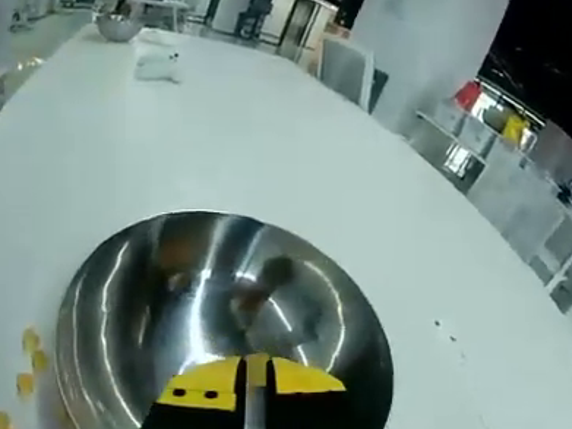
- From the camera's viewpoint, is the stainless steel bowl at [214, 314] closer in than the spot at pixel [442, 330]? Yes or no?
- Yes.
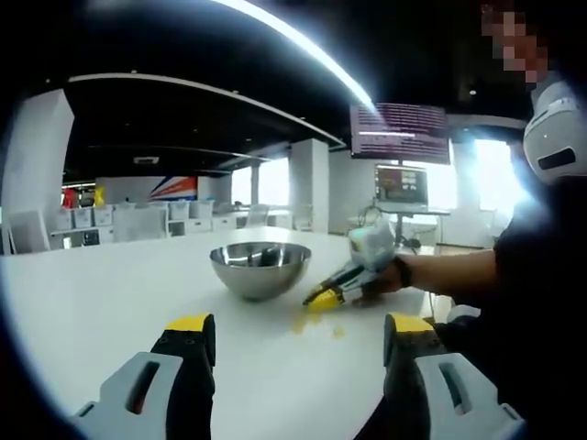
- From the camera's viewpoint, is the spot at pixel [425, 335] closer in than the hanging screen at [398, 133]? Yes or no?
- Yes.
